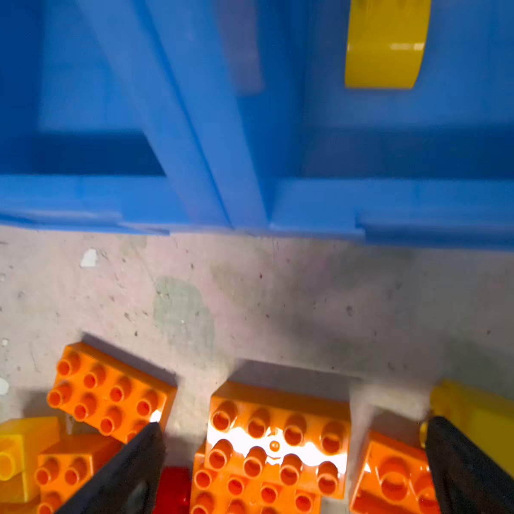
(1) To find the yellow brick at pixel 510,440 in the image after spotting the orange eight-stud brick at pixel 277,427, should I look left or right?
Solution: right
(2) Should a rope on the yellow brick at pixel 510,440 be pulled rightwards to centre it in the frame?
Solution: no
